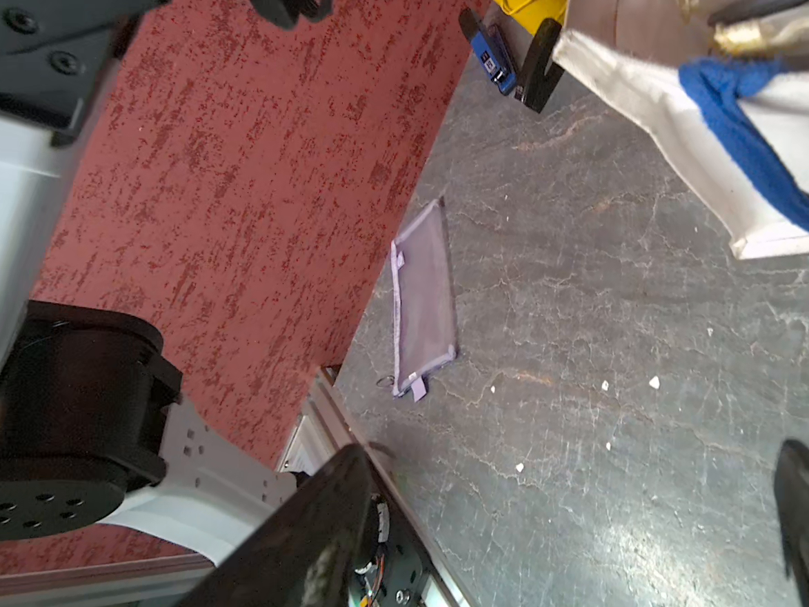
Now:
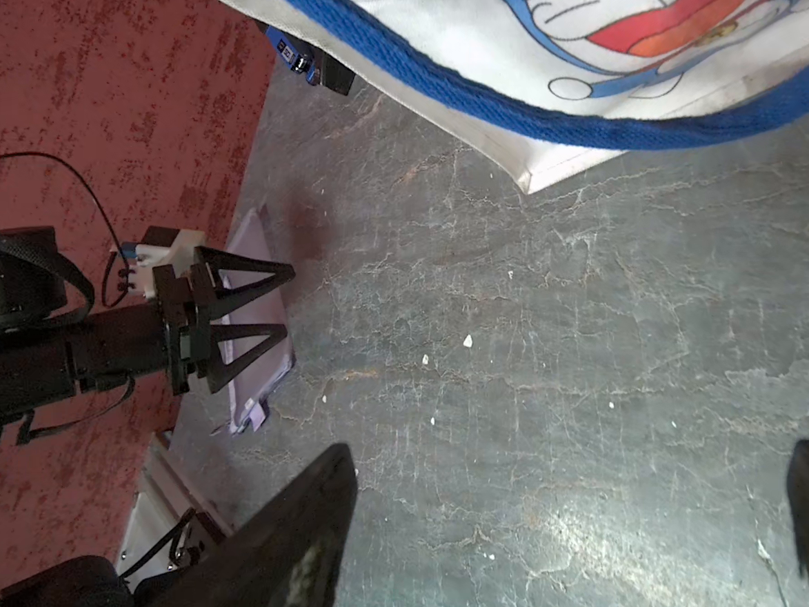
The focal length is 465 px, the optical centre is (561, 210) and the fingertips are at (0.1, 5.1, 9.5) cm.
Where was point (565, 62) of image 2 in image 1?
out of view
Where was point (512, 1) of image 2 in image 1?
out of view
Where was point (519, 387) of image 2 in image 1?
[710, 444]
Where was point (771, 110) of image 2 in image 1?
out of view
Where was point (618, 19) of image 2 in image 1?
out of view
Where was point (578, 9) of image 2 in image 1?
out of view
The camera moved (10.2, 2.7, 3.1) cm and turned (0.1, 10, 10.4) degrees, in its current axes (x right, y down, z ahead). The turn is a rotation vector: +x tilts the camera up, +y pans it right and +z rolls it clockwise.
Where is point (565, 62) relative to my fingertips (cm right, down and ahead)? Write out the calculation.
In image 1: out of view, so can't triangulate
Depth by eye ≈ 21.5 cm
Right of the camera ≈ 0.2 cm
Down from the camera ≈ -6.4 cm
Offset = (right, down, depth) − fingertips = (0.2, -6.4, 21.5) − (0.1, 5.1, 9.5) = (0.1, -11.5, 12.0) cm
Would the fingertips close on that exact spot? no
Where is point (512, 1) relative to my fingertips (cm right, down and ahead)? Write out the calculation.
In image 1: out of view, so can't triangulate
Depth by eye ≈ 18.4 cm
Right of the camera ≈ -1.9 cm
Down from the camera ≈ -7.7 cm
Offset = (right, down, depth) − fingertips = (-1.9, -7.7, 18.4) − (0.1, 5.1, 9.5) = (-2.0, -12.8, 8.9) cm
Would the fingertips close on that exact spot? no
